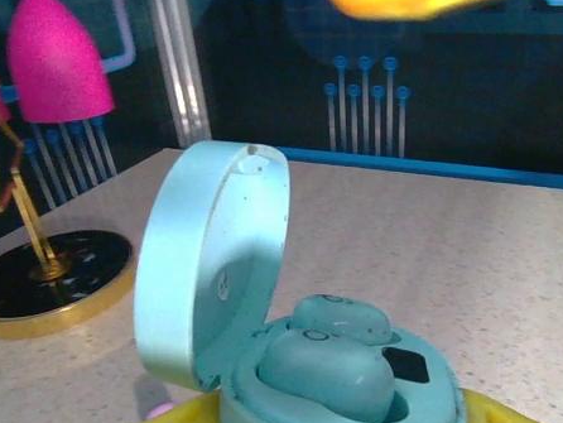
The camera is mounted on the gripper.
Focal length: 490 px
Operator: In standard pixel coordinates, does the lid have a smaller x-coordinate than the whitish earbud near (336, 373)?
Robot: yes
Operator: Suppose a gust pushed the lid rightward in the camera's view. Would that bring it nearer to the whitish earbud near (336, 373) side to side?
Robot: yes
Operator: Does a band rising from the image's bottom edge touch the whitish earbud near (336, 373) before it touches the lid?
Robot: yes
